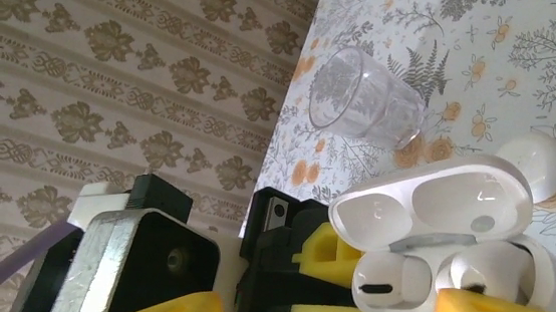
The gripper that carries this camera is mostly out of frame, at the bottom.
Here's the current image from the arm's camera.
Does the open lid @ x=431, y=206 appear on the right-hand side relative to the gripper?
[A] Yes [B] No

A

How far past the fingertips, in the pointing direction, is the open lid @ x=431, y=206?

1.9 cm

